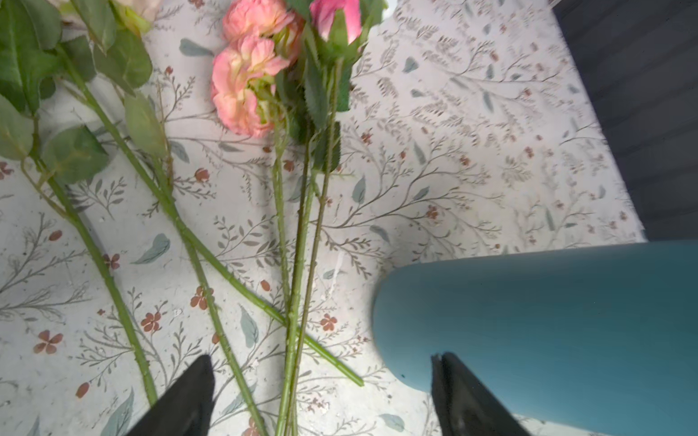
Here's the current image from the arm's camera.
Pixel <136, 8> or pixel <548, 415>, farther from camera? pixel <136, 8>
Depth to pixel <144, 190>, please. 0.224m
For this image, determine the depth of pixel <671, 44>. 0.514m
I'd like to know the distance between pixel <262, 95> and pixel <671, 44>. 0.667m
Please tell me the depth of pixel <262, 95> as seen from the camera. 0.241m
